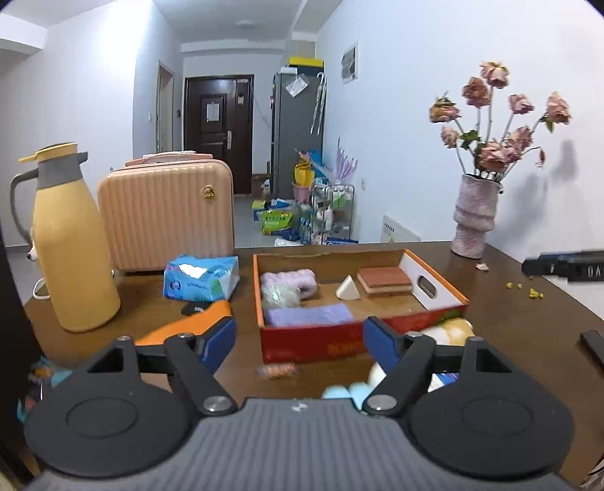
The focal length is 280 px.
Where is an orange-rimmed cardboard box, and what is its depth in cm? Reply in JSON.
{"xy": [432, 274], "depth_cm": 49.7}
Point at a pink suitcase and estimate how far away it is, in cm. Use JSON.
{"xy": [165, 215], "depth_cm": 53.4}
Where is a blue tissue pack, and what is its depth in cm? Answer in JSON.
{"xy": [201, 277], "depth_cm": 48.9}
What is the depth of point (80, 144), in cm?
203.6
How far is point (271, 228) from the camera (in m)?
2.993
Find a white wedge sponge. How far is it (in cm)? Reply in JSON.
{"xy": [347, 289], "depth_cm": 52.4}
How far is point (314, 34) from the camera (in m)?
2.963
